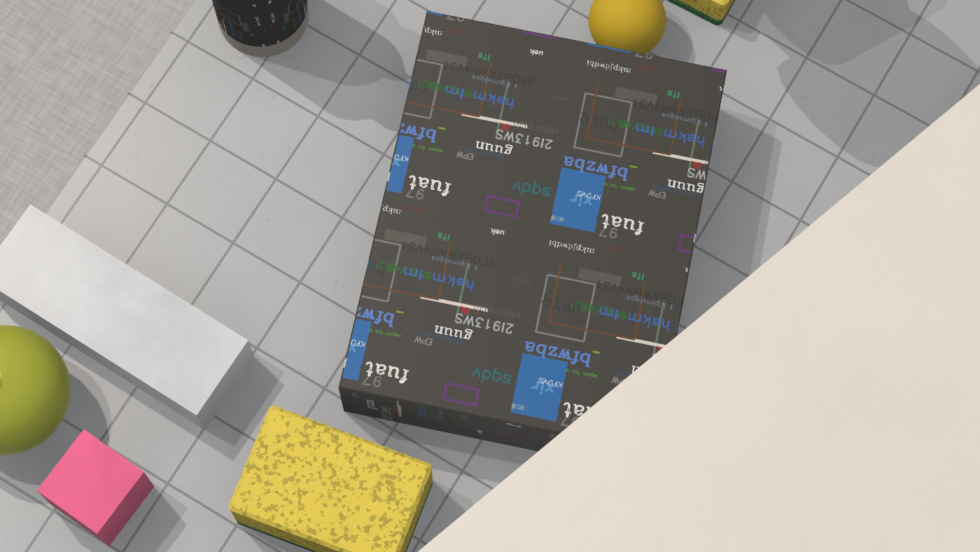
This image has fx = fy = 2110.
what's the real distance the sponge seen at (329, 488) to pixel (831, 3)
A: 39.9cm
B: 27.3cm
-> A
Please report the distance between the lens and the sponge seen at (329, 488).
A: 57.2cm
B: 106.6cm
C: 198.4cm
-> B
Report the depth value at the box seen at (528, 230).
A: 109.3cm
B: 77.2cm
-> A
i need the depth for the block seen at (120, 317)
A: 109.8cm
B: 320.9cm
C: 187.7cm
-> A
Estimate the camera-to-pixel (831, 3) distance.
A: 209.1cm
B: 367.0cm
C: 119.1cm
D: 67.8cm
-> C
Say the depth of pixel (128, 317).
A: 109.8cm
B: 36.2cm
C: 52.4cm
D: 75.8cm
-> A
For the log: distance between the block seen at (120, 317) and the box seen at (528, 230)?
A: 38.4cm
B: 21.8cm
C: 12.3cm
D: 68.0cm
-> B
